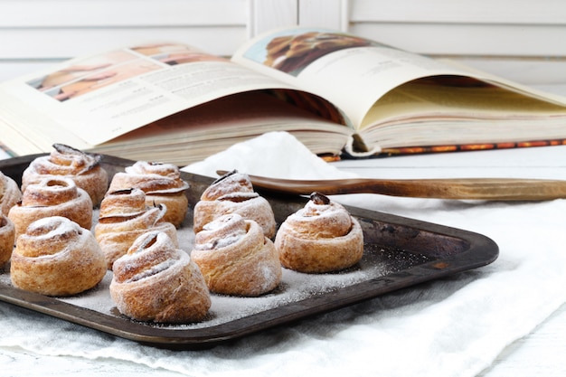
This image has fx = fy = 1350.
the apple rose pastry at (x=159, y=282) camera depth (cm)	88.3
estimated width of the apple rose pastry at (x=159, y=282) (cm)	6.8
